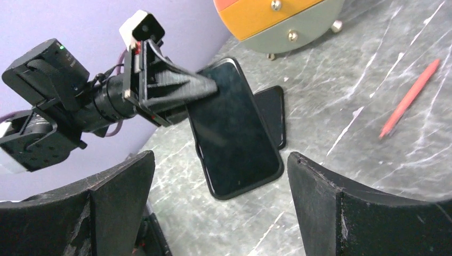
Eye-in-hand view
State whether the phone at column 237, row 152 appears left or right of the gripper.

Confirmed: right.

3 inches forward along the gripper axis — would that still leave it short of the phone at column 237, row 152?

No

